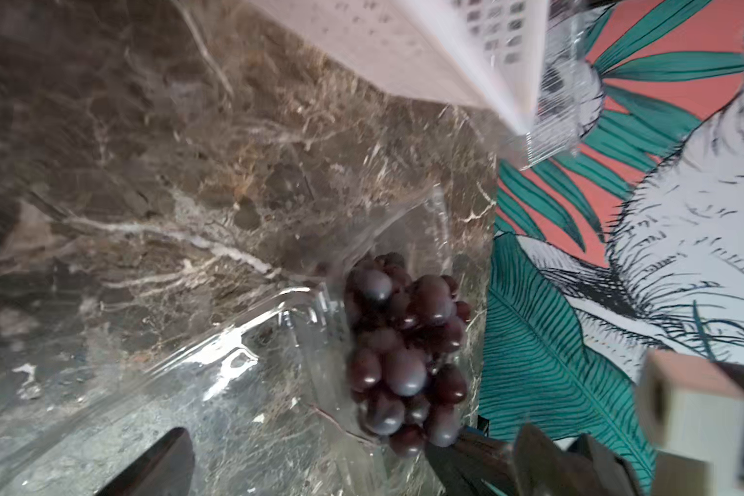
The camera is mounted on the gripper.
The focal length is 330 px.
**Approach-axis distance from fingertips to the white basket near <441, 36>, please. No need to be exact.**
Roughly 0.06 m ahead of the tips.

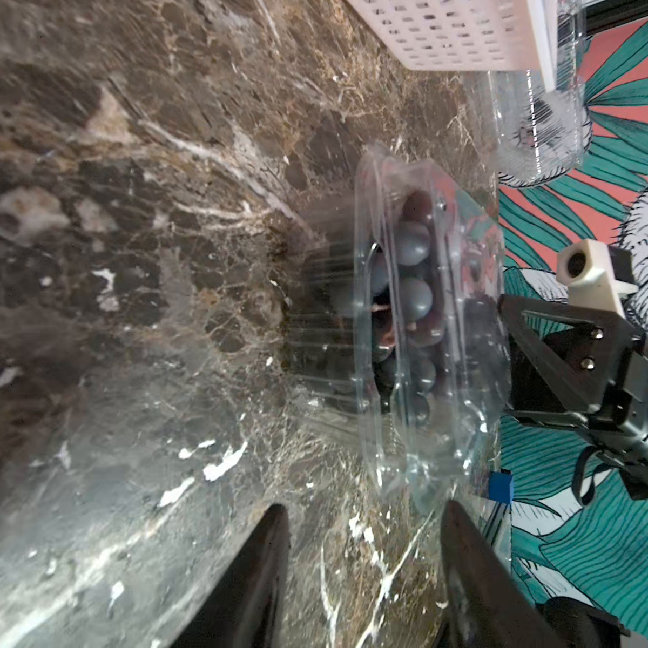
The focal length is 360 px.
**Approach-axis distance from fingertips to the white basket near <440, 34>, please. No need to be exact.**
Roughly 0.21 m ahead of the tips.

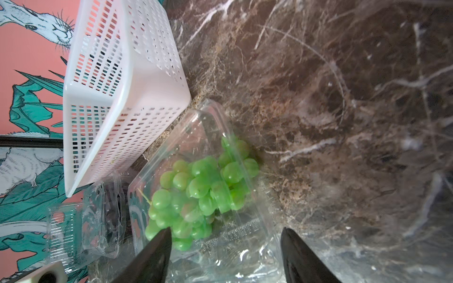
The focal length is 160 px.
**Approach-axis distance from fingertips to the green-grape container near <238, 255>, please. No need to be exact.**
Roughly 0.05 m ahead of the tips.

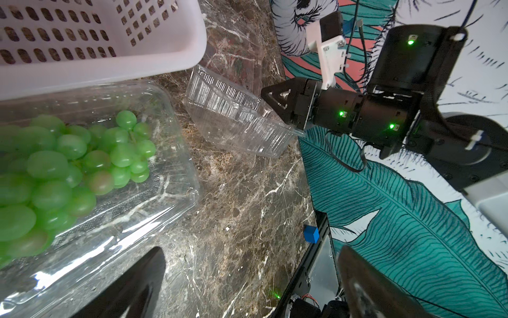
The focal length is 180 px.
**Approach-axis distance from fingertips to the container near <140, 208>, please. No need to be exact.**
Roughly 0.10 m ahead of the tips.

